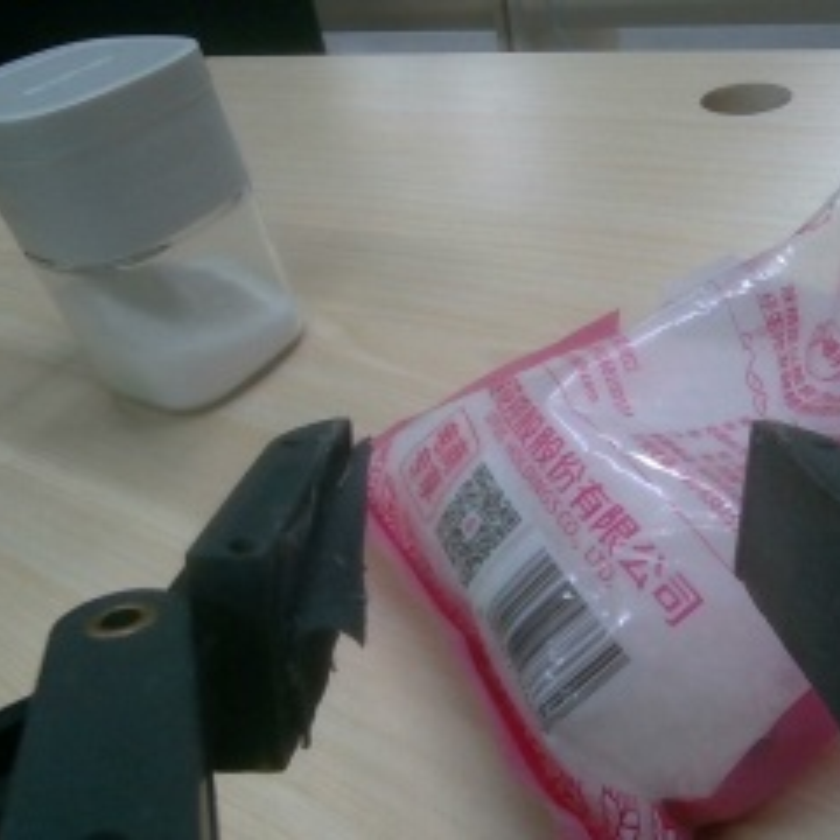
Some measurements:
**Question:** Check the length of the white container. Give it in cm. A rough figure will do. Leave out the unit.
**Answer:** 14

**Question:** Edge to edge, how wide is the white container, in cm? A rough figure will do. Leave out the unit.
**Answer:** 8

